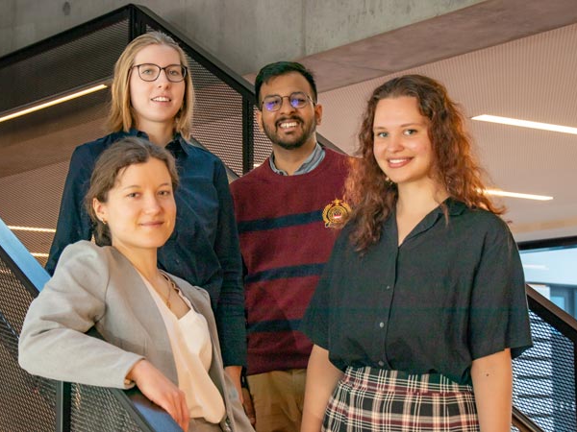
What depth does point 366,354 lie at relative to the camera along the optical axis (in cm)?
209

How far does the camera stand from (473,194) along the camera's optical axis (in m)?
2.12

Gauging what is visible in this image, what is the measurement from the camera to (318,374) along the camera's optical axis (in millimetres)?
2256

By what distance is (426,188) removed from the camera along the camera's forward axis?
7.11ft

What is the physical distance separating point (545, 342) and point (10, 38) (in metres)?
5.74

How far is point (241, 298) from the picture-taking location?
248 cm

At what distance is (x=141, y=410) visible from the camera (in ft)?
5.47

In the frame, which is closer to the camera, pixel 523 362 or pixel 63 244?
pixel 63 244

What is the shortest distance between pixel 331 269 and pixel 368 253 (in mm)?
140

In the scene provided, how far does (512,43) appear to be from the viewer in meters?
5.32

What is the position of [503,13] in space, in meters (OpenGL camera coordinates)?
(1.03, 0.97, -4.49)

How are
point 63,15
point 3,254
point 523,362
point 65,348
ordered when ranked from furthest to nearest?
point 63,15 > point 523,362 > point 3,254 > point 65,348

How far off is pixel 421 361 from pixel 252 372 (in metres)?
0.90

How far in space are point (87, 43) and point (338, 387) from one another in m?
4.40

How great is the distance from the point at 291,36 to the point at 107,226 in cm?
364

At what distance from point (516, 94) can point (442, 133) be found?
4438mm

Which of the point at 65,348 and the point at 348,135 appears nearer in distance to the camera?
the point at 65,348

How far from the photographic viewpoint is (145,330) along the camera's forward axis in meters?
1.89

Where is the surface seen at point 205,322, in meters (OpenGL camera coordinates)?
(-0.18, -0.23, -2.08)

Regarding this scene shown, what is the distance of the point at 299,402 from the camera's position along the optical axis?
109 inches

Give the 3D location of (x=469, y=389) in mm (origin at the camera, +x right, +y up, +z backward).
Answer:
(392, -375, -2032)

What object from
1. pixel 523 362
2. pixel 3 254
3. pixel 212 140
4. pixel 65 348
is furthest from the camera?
pixel 212 140

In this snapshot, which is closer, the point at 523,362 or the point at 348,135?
the point at 523,362
